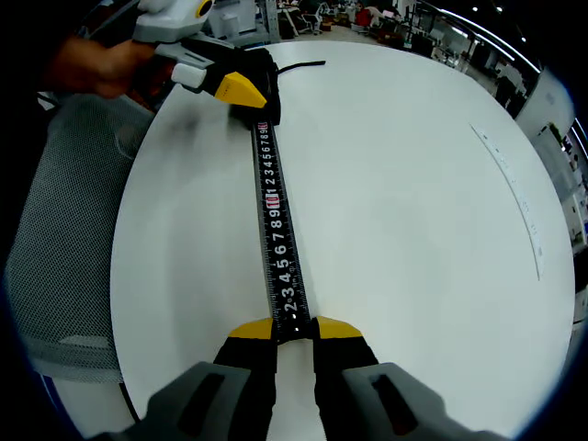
nearer to lens (point (401, 218) / point (307, 133)): Point (401, 218)
closer one (point (242, 297), point (419, 108)): Point (242, 297)
point (181, 353) camera distance: 11.2 centimetres
point (330, 113) distance from viewpoint: 20.5 centimetres
point (304, 216) depth estimate: 15.4 centimetres
